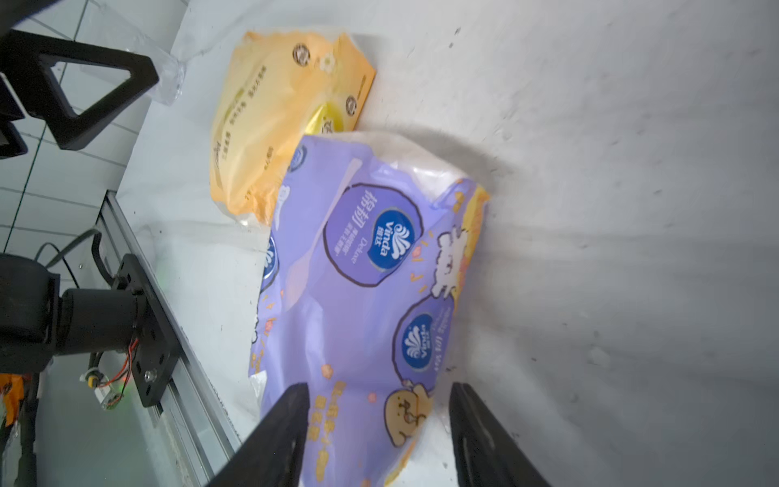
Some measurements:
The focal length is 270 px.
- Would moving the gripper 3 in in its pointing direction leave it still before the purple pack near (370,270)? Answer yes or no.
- No.
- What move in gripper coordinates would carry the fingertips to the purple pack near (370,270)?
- Left by 0.2 in, up by 1.1 in, forward by 1.4 in.
